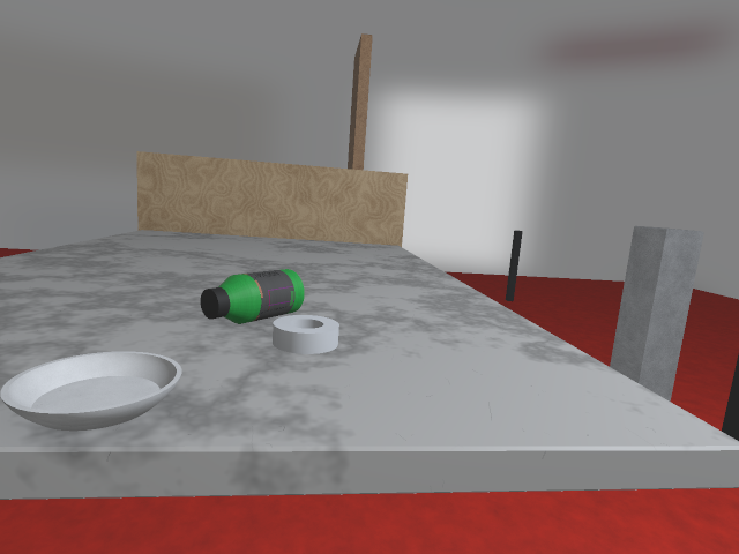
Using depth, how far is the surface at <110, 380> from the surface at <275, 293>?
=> About 192 mm.
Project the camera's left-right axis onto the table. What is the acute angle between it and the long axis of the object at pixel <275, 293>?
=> About 54°.
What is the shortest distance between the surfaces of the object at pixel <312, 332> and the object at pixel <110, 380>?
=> About 103 mm.
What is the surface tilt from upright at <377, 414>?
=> About 90°.
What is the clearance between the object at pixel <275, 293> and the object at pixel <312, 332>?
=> About 35 mm.
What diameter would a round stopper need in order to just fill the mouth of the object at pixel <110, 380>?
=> About 87 mm.
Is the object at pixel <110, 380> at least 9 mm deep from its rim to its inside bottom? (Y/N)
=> Y.
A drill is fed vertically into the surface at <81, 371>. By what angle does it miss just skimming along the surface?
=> About 41°.
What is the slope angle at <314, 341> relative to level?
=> About 90°.
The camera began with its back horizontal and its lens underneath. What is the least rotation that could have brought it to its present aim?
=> About 80°.
